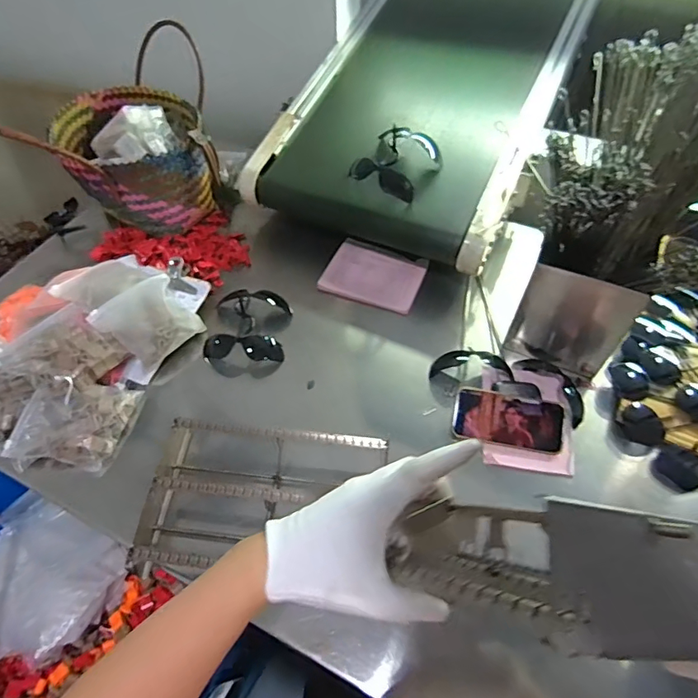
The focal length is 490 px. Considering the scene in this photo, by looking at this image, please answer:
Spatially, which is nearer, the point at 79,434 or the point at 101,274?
the point at 79,434

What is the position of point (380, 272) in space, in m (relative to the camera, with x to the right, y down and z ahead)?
(0.060, -0.144, 0.917)

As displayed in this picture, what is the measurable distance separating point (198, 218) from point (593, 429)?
82.6 centimetres

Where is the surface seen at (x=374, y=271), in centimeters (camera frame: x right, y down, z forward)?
(4.8, -14.7, 91.9)

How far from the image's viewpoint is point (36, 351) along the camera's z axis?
73.8 cm

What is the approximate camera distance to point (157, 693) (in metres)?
0.329

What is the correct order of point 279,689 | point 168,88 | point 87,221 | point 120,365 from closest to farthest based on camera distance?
point 120,365 → point 168,88 → point 87,221 → point 279,689

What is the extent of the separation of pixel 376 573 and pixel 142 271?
0.748 meters

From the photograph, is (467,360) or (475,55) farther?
(475,55)

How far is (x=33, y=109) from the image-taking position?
1.624 meters

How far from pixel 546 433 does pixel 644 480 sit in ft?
0.482

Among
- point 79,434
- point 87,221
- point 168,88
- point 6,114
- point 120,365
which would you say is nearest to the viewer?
point 79,434

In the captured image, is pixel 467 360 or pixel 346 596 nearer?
pixel 346 596

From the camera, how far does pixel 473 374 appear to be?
79.2 centimetres

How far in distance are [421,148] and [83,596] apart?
0.925m

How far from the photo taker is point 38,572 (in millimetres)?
750

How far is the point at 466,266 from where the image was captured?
826 millimetres

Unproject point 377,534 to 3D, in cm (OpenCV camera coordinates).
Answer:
(1.9, 12.1, 31.7)

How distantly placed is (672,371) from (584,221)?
1.301 feet

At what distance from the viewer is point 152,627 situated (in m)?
0.331

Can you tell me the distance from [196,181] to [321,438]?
57.7 cm

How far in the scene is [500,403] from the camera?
2.361 ft

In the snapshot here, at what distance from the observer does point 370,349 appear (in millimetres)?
836
